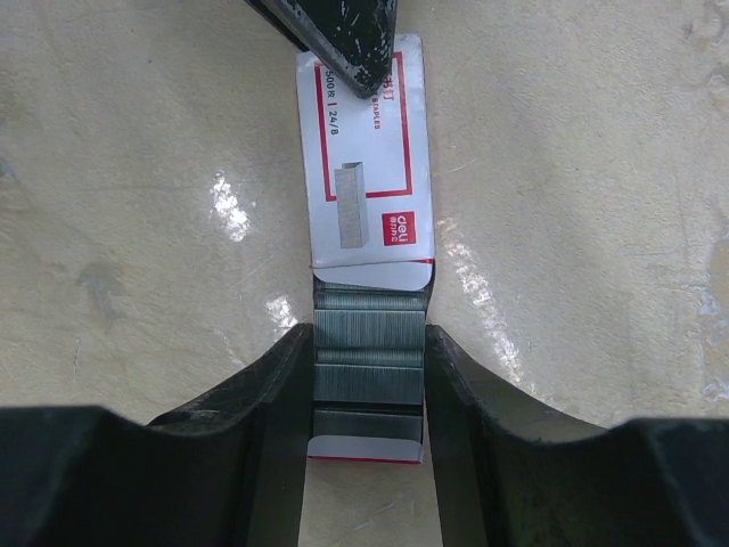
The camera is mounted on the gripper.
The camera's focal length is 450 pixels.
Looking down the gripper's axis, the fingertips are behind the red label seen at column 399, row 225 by 20 mm.
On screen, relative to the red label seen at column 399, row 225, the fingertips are lower.
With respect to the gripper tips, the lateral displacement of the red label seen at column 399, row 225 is 9 mm to the right.
